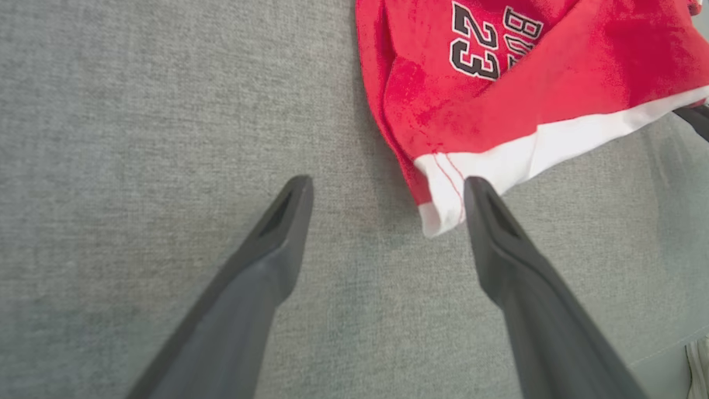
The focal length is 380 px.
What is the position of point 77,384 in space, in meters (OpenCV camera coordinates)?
(-0.069, 0.046, 0.099)

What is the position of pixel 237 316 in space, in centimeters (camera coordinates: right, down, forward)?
(-2.1, 2.1, 7.2)

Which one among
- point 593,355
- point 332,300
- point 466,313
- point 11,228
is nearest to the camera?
point 593,355

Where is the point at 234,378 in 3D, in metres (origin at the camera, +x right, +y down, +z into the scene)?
(-0.020, 0.030, 0.067)

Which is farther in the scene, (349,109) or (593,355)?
(349,109)

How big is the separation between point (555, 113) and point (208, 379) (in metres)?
0.184

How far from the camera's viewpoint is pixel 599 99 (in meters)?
0.195

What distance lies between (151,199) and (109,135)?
0.067 feet

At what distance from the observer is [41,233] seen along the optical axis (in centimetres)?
9.6

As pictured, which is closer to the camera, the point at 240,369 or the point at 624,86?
the point at 240,369

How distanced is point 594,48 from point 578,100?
38 mm

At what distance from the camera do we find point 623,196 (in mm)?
218

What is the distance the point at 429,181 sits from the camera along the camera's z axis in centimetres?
13.0

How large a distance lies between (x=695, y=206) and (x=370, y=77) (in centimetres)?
29.3

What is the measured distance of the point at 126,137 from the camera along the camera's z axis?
10.6 cm

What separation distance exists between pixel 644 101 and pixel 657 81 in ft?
0.041

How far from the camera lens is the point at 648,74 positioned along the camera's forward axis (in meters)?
0.194

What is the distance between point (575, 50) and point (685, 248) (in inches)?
7.16

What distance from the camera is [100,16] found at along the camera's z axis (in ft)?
0.344

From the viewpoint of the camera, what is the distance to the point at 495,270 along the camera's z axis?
8.6 cm

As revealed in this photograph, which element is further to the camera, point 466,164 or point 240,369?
point 466,164

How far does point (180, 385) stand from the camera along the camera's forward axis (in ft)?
0.200

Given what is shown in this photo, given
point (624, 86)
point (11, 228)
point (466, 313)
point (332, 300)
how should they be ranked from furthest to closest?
1. point (624, 86)
2. point (466, 313)
3. point (332, 300)
4. point (11, 228)
